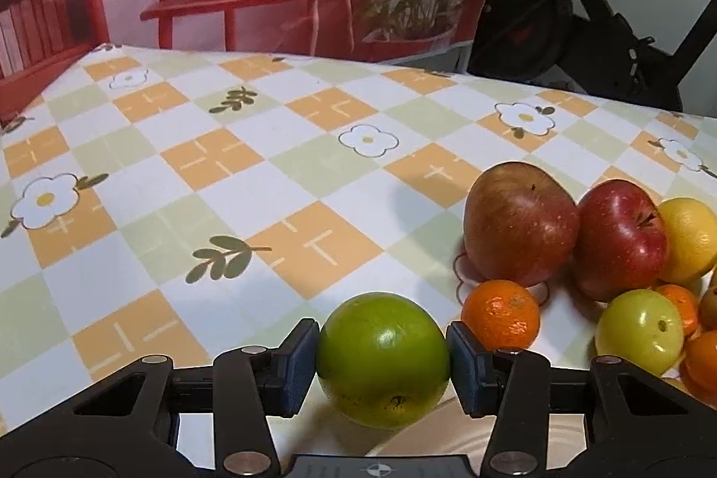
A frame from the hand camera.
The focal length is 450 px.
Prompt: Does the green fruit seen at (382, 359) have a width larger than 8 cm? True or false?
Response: False

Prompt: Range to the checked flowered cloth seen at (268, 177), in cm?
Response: 28.2 cm

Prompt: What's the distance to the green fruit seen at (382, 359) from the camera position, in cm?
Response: 12.9 cm

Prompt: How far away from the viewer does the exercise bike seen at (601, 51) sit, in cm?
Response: 109.4 cm

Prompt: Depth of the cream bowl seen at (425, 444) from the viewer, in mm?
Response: 149 mm

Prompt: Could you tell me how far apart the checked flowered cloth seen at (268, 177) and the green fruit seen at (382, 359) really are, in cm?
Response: 18.2 cm

